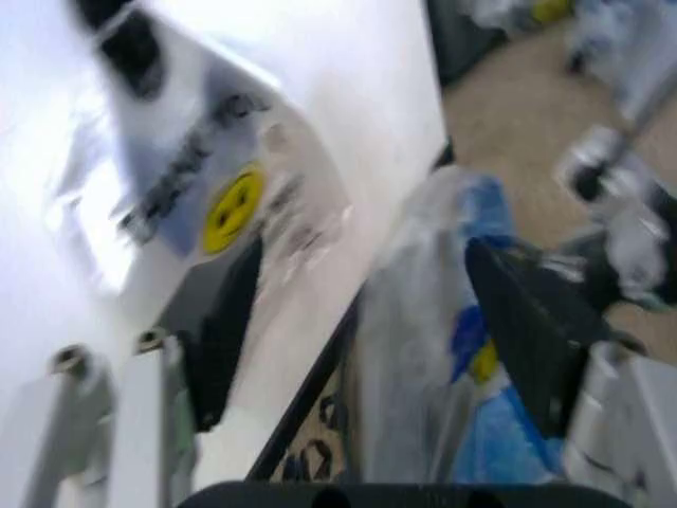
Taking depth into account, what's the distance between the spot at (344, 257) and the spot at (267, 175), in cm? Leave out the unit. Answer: 22.2
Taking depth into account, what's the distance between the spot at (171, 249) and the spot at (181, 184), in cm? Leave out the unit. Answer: 5.8
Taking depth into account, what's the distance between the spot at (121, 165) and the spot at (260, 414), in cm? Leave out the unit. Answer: 38.6
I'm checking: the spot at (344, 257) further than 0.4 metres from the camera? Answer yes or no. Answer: yes
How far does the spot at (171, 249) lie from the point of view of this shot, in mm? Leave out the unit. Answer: 400
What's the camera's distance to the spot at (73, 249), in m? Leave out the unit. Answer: 0.340
